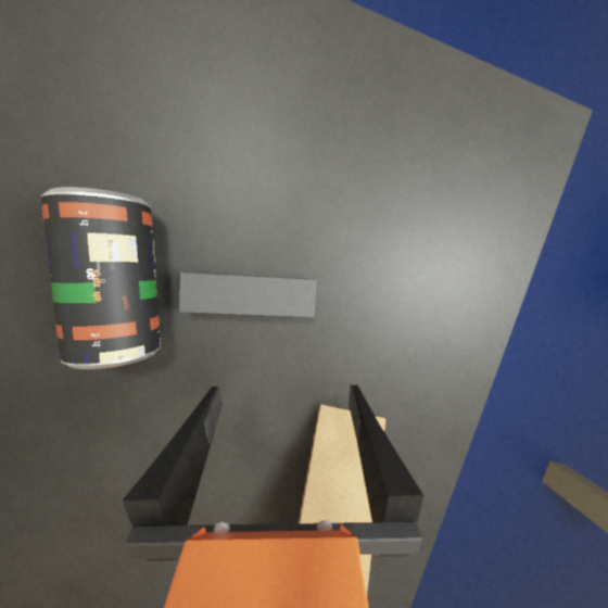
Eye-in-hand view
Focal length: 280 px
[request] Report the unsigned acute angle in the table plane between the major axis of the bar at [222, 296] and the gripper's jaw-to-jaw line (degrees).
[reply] 4 deg
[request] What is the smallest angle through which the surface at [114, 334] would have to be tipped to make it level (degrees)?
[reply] 30 deg
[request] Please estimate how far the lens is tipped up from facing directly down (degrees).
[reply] 10 deg
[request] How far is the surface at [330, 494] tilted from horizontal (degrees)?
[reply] 24 deg
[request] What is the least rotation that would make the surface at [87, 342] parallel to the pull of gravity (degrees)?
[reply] 88 deg
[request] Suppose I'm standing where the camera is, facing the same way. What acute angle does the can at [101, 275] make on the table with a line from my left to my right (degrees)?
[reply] 90 deg
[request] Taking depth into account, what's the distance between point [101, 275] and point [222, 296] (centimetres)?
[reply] 8 cm
